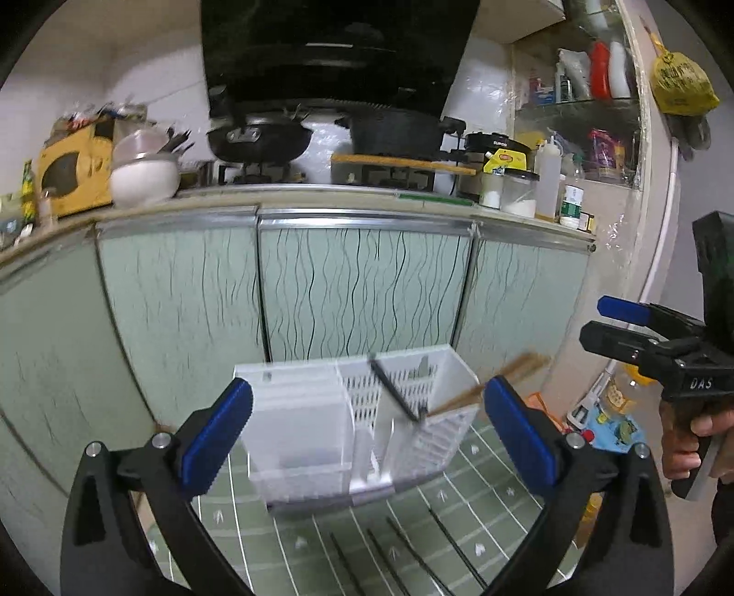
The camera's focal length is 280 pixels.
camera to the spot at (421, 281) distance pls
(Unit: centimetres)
It's roughly 60.4 cm from the lens.

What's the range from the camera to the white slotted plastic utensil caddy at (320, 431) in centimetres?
23.5 cm, roughly.

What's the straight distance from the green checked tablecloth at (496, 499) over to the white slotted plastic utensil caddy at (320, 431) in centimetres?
Around 28.2 cm, point to point.

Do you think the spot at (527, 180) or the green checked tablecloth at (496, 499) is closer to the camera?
It looks like the green checked tablecloth at (496, 499) is nearer.

